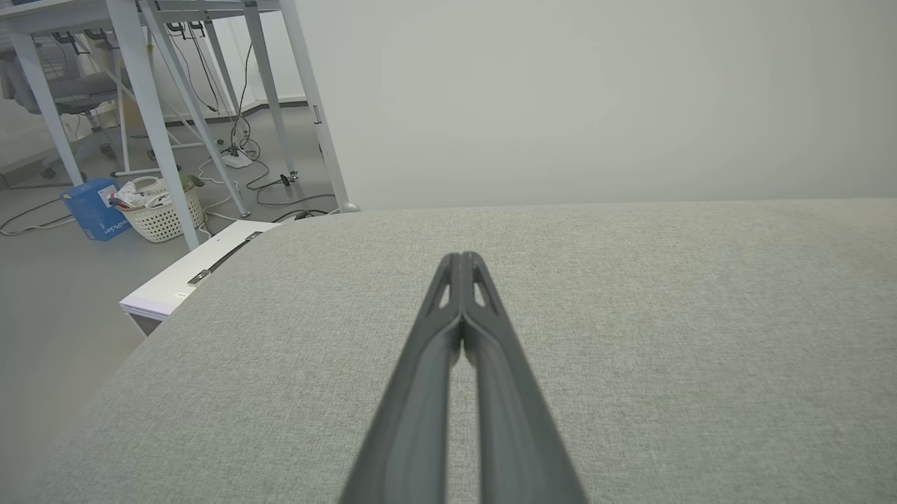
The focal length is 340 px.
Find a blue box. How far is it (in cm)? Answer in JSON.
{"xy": [98, 215], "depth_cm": 123.0}
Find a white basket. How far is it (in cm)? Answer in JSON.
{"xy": [154, 221], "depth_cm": 116.3}
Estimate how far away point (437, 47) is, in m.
0.560
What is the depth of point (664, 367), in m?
0.232
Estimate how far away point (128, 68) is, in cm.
78.0
